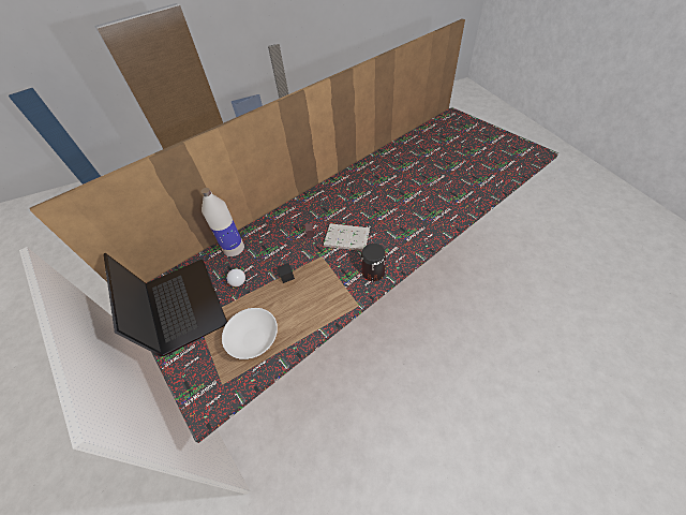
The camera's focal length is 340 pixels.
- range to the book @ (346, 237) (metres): 1.4
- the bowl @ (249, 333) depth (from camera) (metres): 1.2
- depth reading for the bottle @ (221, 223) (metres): 1.2
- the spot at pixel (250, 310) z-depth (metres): 1.2
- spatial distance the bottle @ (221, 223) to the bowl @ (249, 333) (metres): 0.4
